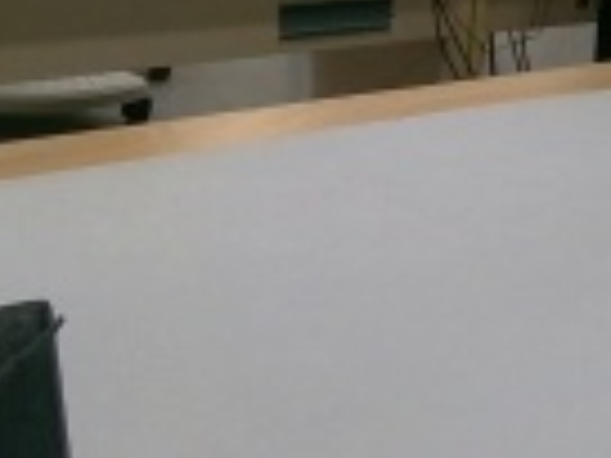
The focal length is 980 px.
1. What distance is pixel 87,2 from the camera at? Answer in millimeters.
Around 1468 mm.
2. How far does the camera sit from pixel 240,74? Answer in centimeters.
243.7 cm or so.
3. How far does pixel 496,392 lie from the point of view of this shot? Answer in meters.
Estimated at 0.286 m.
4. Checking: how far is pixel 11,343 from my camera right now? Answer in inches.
It's 3.4 in away.
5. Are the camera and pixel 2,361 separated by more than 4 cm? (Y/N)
Y
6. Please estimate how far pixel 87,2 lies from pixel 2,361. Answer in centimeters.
It's about 145.2 cm.
